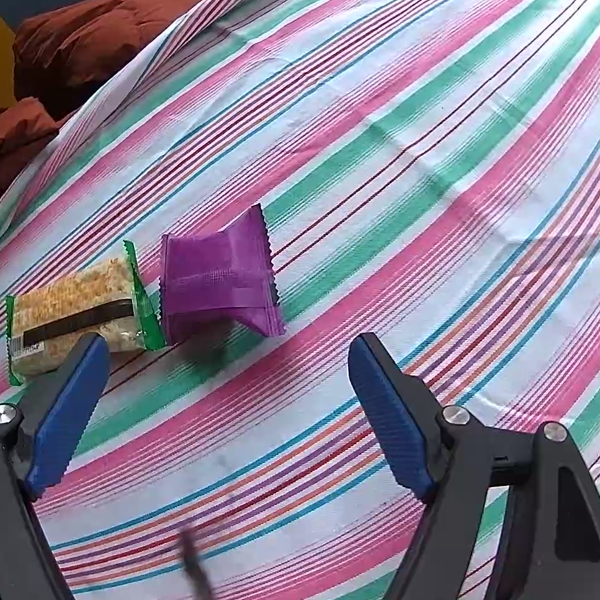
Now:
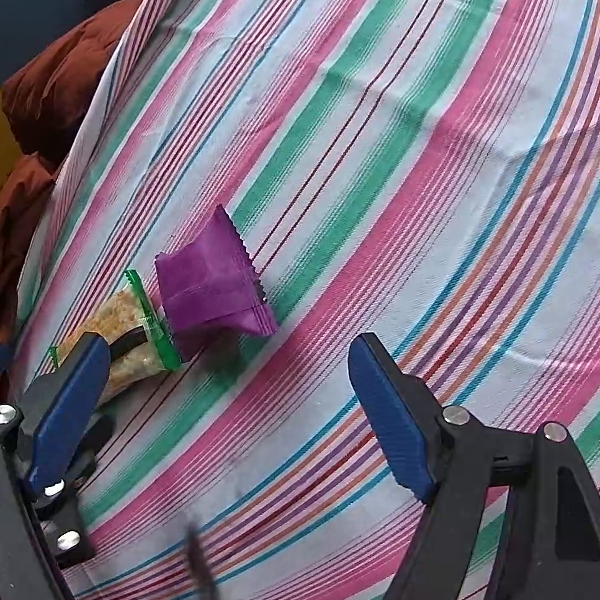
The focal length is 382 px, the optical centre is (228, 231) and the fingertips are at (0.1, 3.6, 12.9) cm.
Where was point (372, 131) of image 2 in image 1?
[400, 187]
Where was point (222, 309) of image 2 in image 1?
[237, 301]
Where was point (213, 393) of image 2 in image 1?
[186, 382]
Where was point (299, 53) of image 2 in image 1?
[349, 98]
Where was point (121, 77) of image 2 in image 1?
[163, 57]
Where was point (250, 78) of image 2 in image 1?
[297, 104]
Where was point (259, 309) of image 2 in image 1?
[270, 310]
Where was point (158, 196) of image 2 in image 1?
[173, 180]
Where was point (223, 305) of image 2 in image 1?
[238, 298]
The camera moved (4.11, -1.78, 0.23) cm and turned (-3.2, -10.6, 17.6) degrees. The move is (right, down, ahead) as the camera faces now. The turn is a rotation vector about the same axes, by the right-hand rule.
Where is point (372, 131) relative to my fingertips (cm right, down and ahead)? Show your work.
Same point in image 1: (400, 187)
Lens distortion: large, but it has little effect on this depth
Without the rotation = (400, 187) rotated by (3.2, 10.6, -17.6) degrees = (467, 92)
Disparity in x = 467 - 372 = 95 px
Pixels from centre = 467 - 228 = 239 px
Depth = (focal length * move right - pixels from centre * move ahead) / disparity = (382 * 4.11 - 239 * 0.23) / 95 = (1570.02 - 54.97) / 95 = 1515.05 / 95 = 15.9 cm
Right of the camera ~ 6.5 cm
Down from the camera ~ -4.5 cm
From the fingertips = (right, down, depth) - fingertips = (6.5, -4.5, 15.9) - (0.1, 3.6, 12.9) = (6.4, -8.1, 3.0) cm
Would closing now pinch that exact spot? no
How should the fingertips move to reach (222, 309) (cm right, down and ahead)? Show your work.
Same point in image 1: (237, 301)
Lens distortion: small
Without the rotation = (237, 301) rotated by (3.2, 10.6, -17.6) degrees = (325, 264)
Disparity in x = 325 - 222 = 103 px
Pixels from centre = 325 - 228 = 97 px
Depth = (focal length * move right - pixels from centre * move ahead) / disparity = (382 * 4.11 - 97 * 0.23) / 103 = (1570.02 - 22.31) / 103 = 1547.71 / 103 = 15.0 cm
Right of the camera = (x - centre x) * depth / focal length = (222 - 228) * 15.0 / 382 = -0.2 cm
Down from the camera = (y - centre y) * depth / focal length = (309 - 231) * 15.0 / 382 = 3.1 cm
From the fingertips = (right, down, depth) - fingertips = (-0.2, 3.1, 15.0) - (0.1, 3.6, 12.9) = (-0.3, -0.5, 2.1) cm
Would closing now pinch that exact spot? no
